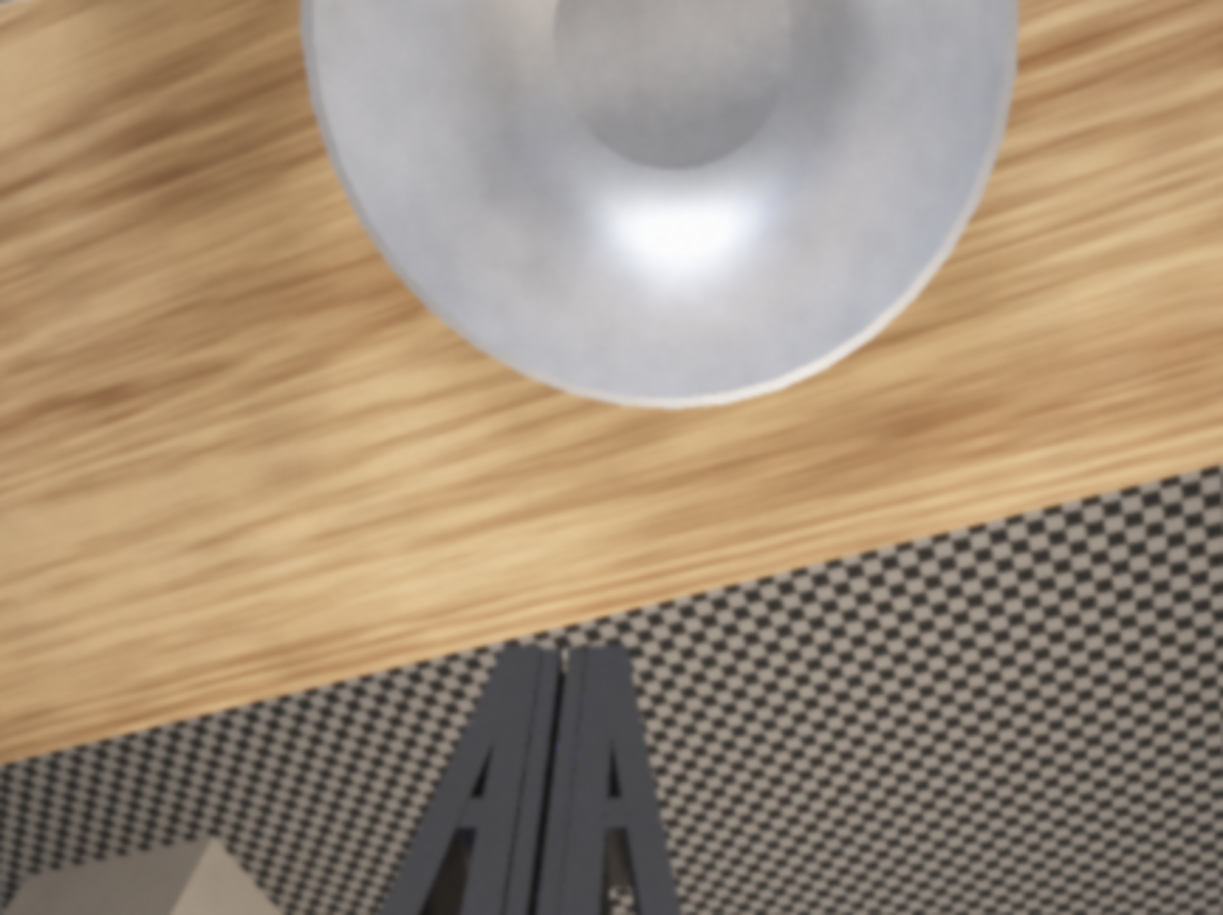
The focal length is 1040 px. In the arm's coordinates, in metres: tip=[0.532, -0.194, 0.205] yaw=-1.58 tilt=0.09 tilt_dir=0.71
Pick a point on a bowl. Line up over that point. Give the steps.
Bowl: pixel (662, 108)
Spot straight below the gripper: (692, 113)
Offset right in the picture ≈ -0.010 m
Offset up in the picture ≈ 0.001 m
Picture right, in the arm's axes = (cos(yaw), sin(yaw)) = (cos(-1.58), sin(-1.58)) = (-0.009, -1.000)
Picture up, in the arm's axes = (-sin(yaw), cos(yaw)) = (1.000, -0.009)
Move = offset right · picture right + offset up · picture up = -0.010 · (-0.009, -1.000) + 0.001 · (1.000, -0.009) = (0.001, 0.010) m
New position = tip + move = (0.532, -0.194) + (0.001, 0.010) = (0.533, -0.184) m
Length of the move = √(0.001² + 0.010²) = 0.010 m
Lined up before the move (within 0.02 m)? 0.010 < 0.02, so yes
